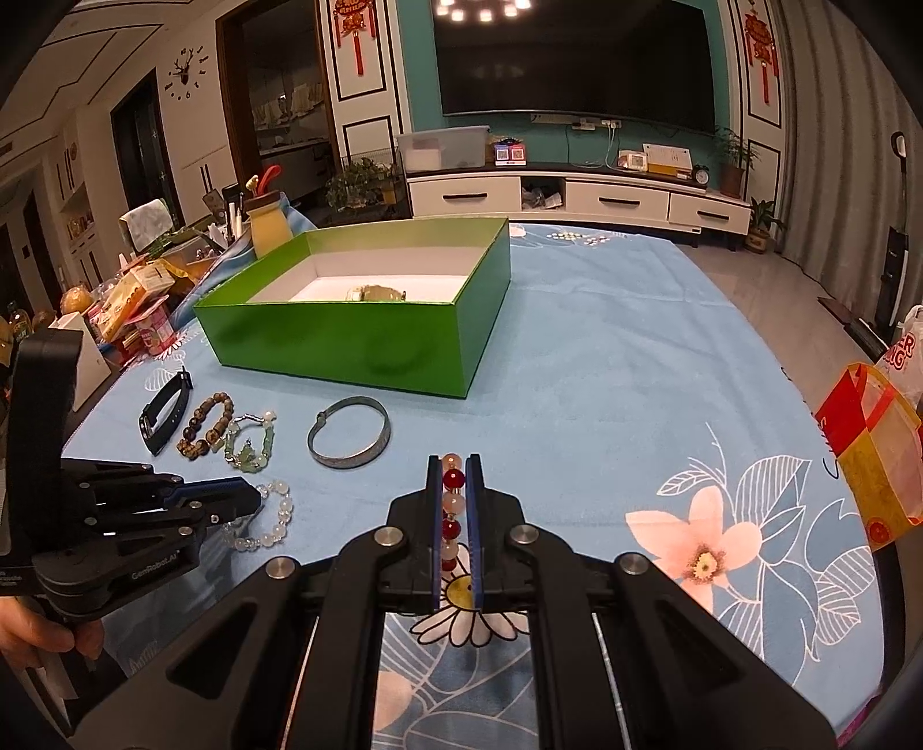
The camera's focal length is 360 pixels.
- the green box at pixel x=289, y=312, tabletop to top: 73 mm
